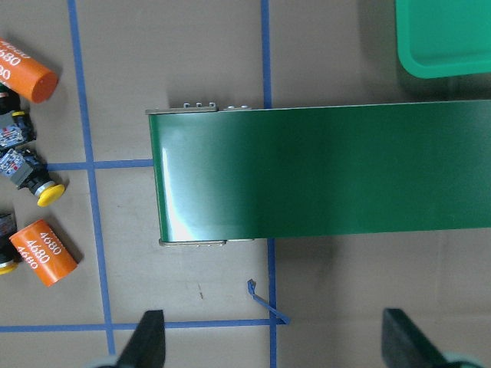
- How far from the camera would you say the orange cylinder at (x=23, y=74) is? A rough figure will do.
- approximately 414 mm
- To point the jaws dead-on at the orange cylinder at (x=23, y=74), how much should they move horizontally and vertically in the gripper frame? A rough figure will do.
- left: 275 mm; up: 160 mm
